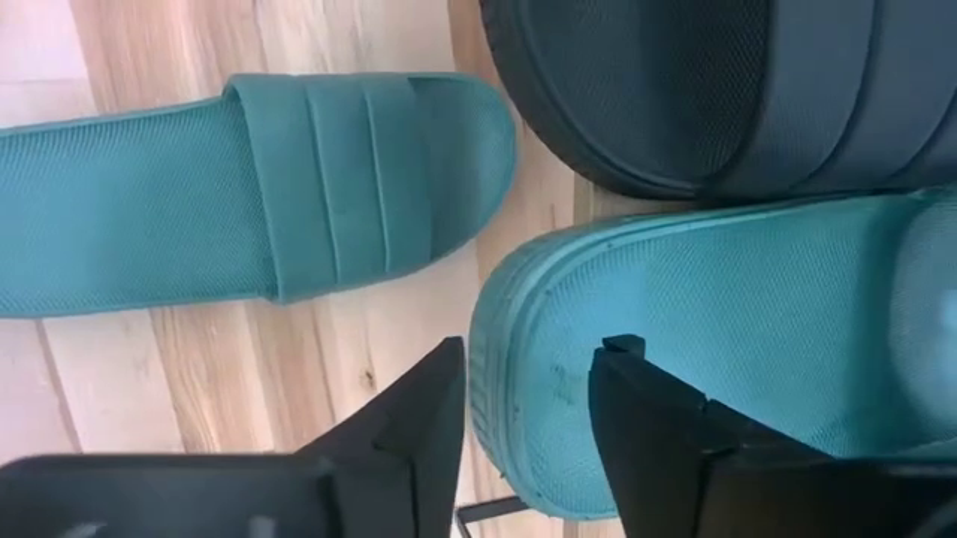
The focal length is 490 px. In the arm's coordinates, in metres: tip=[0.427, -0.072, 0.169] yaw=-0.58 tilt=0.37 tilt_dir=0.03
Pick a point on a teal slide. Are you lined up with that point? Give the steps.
Teal slide: at (718, 344)
Where the gripper would land: (519, 348)
Error right in the picture ≈ 0.062 m
Error up in the picture ≈ -0.006 m
Picture right, in the arm's axes = (cos(yaw), sin(yaw)) = (cos(-0.58), sin(-0.58)) = (0.836, -0.548)
Picture up, in the arm's axes = (-sin(yaw), cos(yaw)) = (0.548, 0.836)
Move = error right × picture right + error up × picture up = 0.062 × (0.836, -0.548) + (-0.006) × (0.548, 0.836) = (0.049, -0.039) m
New position = tip + move = (0.427, -0.072) + (0.049, -0.039) = (0.476, -0.111) m
Distance to move = √(0.049² + (-0.039)²) = 0.063 m
Lined up (within 0.02 m)? 0.063 ≥ 0.02, so no
